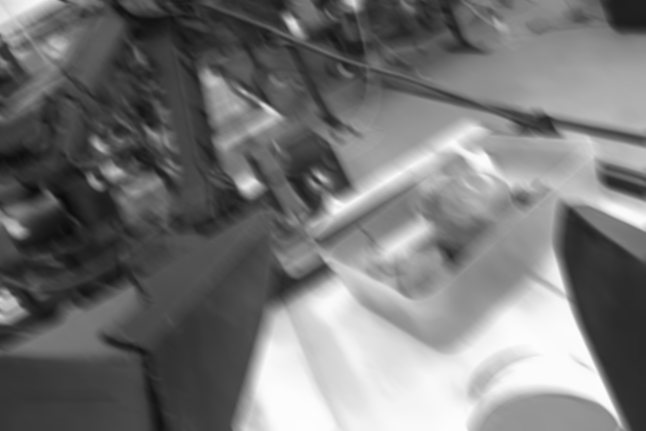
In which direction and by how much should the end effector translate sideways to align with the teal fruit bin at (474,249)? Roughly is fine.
0.07 metres to the right
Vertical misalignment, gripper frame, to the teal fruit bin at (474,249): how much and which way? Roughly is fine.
0.19 metres down
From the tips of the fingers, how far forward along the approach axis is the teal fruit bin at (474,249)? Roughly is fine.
0.31 metres
